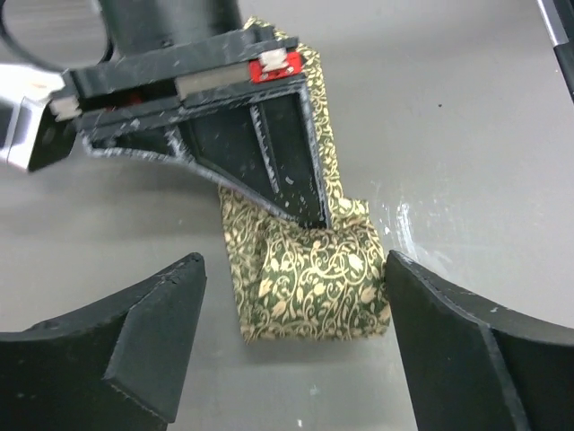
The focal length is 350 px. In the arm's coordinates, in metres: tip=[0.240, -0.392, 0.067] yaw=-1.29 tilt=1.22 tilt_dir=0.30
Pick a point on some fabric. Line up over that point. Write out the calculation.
Fabric: at (306, 283)
Spot straight below the gripper: (293, 261)
Gap right in the picture ≈ 0.006 m
Gap up in the picture ≈ -0.009 m
Picture right, in the arm's axes = (cos(yaw), sin(yaw)) = (cos(-1.29), sin(-1.29)) = (0.277, -0.961)
Picture up, in the arm's axes = (-sin(yaw), cos(yaw)) = (0.961, 0.277)
Move = gap right × picture right + gap up × picture up = 0.006 × (0.277, -0.961) + (-0.009) × (0.961, 0.277) = (-0.007, -0.008) m
Target = tip + move = (0.240, -0.392) + (-0.007, -0.008) = (0.233, -0.400) m
Length of the move = √((-0.007)² + (-0.008)²) = 0.011 m
Lined up already (within 0.02 m)? 0.011 < 0.02, so yes
